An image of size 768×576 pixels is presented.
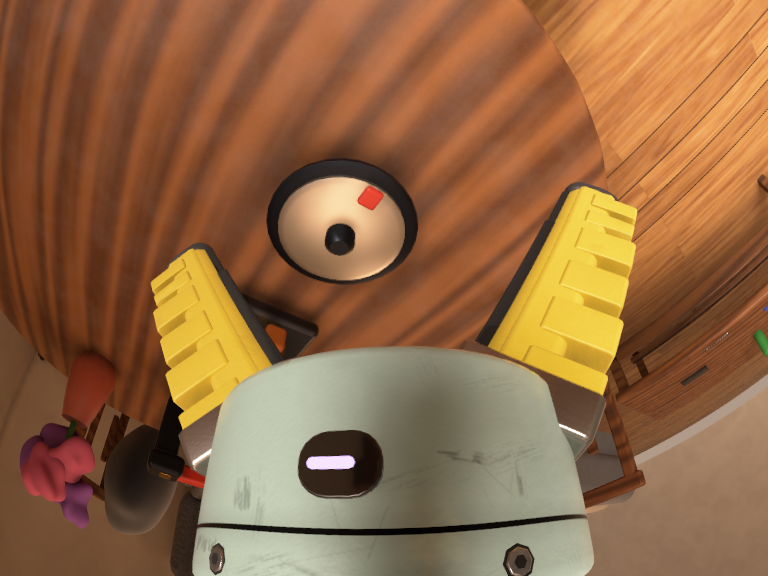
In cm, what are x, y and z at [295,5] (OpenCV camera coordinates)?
(-6.4, -20.5, 20.5)

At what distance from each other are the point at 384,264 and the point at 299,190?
0.347 ft

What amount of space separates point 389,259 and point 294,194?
0.345ft

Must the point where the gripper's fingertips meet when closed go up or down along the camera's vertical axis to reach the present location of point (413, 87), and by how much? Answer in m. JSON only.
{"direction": "up", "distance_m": 0.143}

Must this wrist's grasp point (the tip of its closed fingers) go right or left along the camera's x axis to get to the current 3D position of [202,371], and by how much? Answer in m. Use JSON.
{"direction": "left", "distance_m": 0.040}

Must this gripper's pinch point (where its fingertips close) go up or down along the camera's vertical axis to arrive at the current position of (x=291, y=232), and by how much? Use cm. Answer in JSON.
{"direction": "up", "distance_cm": 3.5}

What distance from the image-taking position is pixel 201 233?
1.148 feet

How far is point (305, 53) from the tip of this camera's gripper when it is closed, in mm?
209

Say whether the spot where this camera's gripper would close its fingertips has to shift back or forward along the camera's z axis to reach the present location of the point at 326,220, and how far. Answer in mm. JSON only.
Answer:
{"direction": "forward", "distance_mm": 185}

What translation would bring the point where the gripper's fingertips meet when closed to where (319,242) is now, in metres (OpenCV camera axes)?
(-0.058, -0.027, 0.202)

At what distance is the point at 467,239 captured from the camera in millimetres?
365

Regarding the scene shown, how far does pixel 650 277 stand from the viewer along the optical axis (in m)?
1.496

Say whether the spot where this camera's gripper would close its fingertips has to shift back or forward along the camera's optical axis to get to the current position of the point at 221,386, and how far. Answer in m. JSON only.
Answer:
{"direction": "back", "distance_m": 0.050}

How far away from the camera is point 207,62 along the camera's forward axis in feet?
0.752

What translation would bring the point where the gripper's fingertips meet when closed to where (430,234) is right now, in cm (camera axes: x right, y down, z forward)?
(4.6, -3.9, 24.2)

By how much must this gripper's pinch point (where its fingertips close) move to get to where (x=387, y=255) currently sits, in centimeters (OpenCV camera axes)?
(0.3, -1.6, 21.4)

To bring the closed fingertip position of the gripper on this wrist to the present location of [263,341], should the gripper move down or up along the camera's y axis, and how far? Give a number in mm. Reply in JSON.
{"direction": "down", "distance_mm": 26}

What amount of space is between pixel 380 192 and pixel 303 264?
4.17 inches

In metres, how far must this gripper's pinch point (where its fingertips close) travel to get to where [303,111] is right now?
0.208

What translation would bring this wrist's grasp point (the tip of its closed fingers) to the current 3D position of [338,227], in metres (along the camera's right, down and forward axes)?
(-0.038, -0.037, 0.183)
